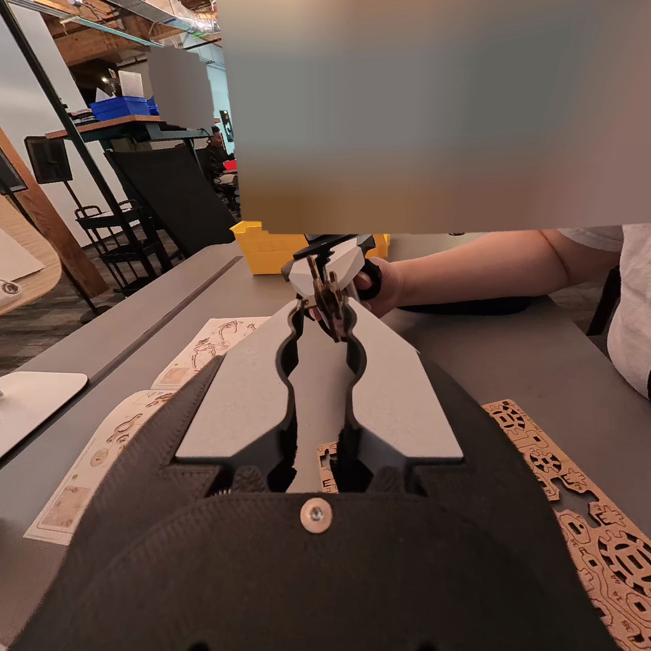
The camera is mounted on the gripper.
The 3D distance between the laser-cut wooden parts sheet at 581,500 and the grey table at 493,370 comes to 12.3 centimetres.
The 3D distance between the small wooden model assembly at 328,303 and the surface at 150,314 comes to 47.1 centimetres.
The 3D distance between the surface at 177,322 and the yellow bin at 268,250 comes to 21.1 centimetres.
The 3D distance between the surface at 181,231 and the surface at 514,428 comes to 100.8 centimetres.
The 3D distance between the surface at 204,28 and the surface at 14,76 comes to 282.9 centimetres.
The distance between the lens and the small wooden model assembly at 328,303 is 15.5 centimetres.
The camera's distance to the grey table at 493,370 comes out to 28.0 centimetres.
